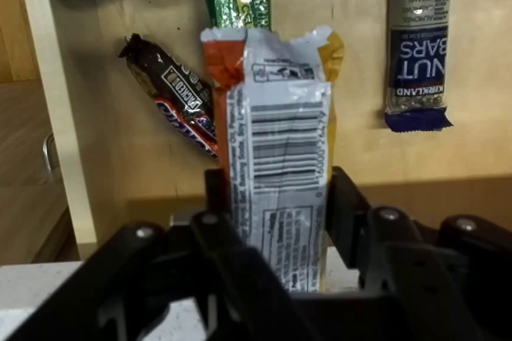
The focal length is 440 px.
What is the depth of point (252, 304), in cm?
8.3
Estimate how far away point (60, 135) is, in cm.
24.2
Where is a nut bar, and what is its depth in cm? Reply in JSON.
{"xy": [418, 51], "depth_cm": 28.6}
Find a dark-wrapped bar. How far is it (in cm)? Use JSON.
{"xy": [174, 90], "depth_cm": 29.4}
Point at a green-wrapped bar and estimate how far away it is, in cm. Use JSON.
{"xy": [240, 0], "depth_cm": 27.1}
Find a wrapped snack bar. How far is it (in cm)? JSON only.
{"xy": [281, 111], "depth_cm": 14.2}
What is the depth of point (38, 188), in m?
0.40
